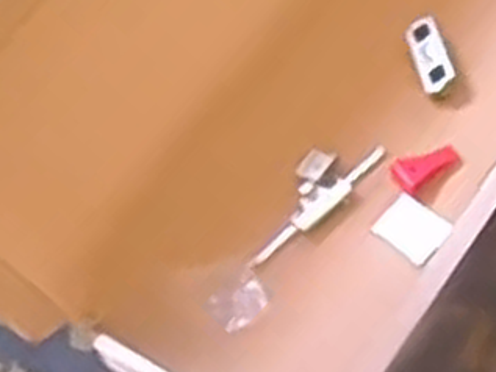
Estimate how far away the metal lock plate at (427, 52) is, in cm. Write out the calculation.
Endpoints: (416, 19), (444, 94)
Physical span ~ 4.7 cm
Span in pixels = sqrt((444 - 416)**2 + (94 - 19)**2) = 80 px
Focal length ~ 1180 px
Distance = focal length * physical span / span in pixels = 1180 * 4.7 / 80 = 69.3 cm
